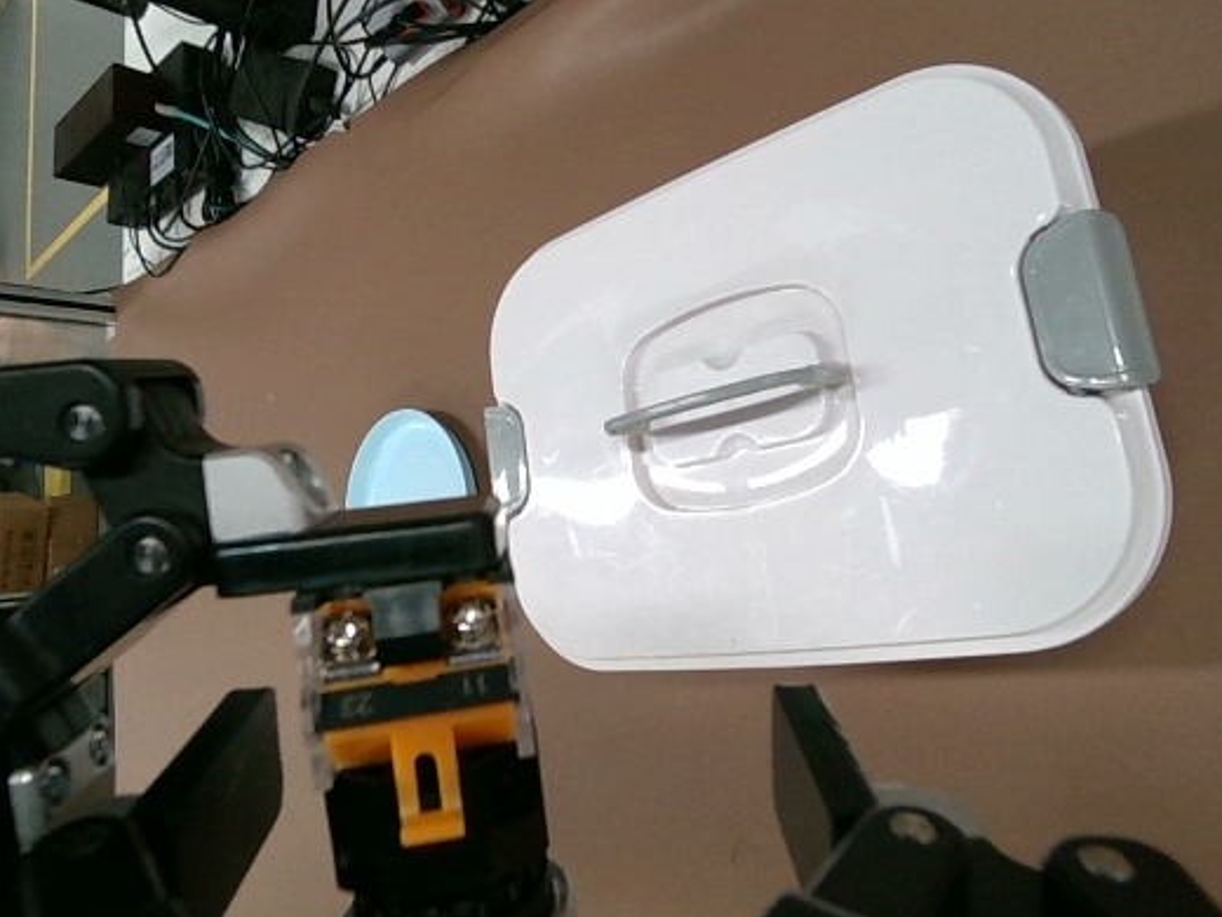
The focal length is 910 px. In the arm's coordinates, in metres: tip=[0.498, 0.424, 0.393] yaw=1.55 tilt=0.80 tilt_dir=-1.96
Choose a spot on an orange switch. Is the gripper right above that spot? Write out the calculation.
Orange switch: pixel (414, 715)
Spot straight below the gripper: (1001, 600)
Gap right in the image ≈ 0.019 m, after correcting for the viewing angle (in raw pixels, the point is left of the landing spot)
Gap up in the image ≈ 0.007 m, after correcting for the viewing angle (in raw pixels, the point is below the landing spot)
Image right, in the arm's axes = (cos(yaw), sin(yaw)) = (cos(1.55), sin(1.55)) = (0.021, 1.000)
Image up, in the arm's axes = (-sin(yaw), cos(yaw)) = (-1.000, 0.021)
Move = gap right * image right + gap up * image up = 0.019 * (0.021, 1.000) + 0.007 * (-1.000, 0.021) = (-0.007, 0.019) m
Target = tip + move = (0.498, 0.424) + (-0.007, 0.019) = (0.491, 0.443) m
Distance to move = sqrt((-0.007)^2 + 0.019^2) = 0.02025 m
Lined up (within 0.02 m)? 0.02025 >= 0.02, so no
